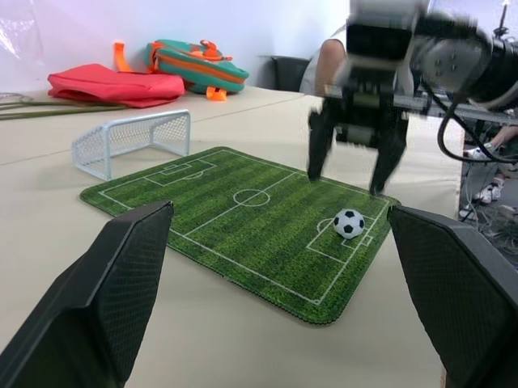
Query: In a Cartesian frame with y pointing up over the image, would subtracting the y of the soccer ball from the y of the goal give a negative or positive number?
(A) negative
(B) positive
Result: (B)
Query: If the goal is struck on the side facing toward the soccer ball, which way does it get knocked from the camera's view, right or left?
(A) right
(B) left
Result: (B)
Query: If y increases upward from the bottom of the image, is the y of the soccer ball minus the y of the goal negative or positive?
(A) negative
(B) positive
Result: (A)
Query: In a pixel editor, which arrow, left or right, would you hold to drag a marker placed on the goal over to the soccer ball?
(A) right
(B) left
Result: (A)
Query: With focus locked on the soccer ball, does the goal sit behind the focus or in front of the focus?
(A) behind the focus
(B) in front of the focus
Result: (A)
